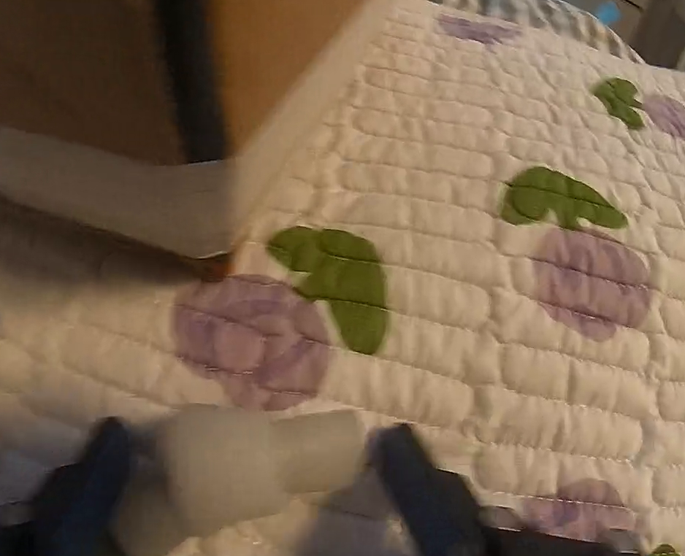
Determine the distance from the point at (121, 268) to the point at (515, 36). Measure in m. Leave out the unit.
Answer:
0.224
The point at (25, 422) — depth (m)? Leave out the unit.
Answer:
0.100
How far is it from the point at (372, 191) over to the point at (486, 230) (m)? Leave out the unit.
Answer:
0.040
What's the range from the camera to the point at (500, 62) (m)? Leave out the unit.
Answer:
0.193
Guess how far the point at (121, 268) is from the lens. Measure in m. Leave out the unit.
Answer:
0.125
What's the depth to the point at (336, 514) (m)? Leave out the unit.
Answer:
0.103
How far is the point at (25, 422) away from the point at (336, 514) (m)? Leave out the unit.
Answer:
0.091
How far from the camera would you say the point at (486, 230) is (m)? Leave out the unit.
Answer:
0.143
